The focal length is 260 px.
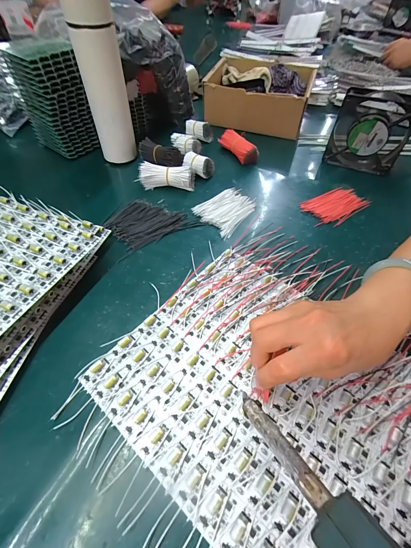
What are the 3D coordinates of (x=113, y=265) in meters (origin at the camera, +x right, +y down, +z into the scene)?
(-0.124, -0.012, 0.352)

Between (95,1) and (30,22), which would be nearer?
(95,1)

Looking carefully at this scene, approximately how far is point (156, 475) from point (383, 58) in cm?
128.9

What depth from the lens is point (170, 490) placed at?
21.1cm

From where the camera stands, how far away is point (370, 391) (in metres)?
0.26

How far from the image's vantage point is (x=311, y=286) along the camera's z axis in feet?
1.09

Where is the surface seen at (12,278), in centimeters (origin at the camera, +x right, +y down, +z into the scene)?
(-20.2, 0.4, 27.3)

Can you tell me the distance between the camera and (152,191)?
45.8 cm

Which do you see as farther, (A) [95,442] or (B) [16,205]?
(B) [16,205]

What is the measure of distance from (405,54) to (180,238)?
1065 mm

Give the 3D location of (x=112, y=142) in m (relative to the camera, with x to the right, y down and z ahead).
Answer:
(-0.163, -0.232, 0.458)

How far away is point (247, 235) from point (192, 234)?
0.274 feet

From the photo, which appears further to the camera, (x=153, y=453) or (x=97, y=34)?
(x=97, y=34)

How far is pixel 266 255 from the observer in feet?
1.20

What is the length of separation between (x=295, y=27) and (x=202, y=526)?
1557 millimetres

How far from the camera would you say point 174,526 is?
0.650 feet

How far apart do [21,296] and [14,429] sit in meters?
0.12

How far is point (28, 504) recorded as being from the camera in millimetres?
204

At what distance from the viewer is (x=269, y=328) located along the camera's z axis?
0.758 feet

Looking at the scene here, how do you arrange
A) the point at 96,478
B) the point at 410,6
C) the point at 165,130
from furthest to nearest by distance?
1. the point at 410,6
2. the point at 165,130
3. the point at 96,478

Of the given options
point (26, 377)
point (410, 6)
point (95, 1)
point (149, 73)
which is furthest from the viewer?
point (410, 6)

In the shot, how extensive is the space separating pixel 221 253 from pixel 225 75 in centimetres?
49.1

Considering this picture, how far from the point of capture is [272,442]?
0.17 metres
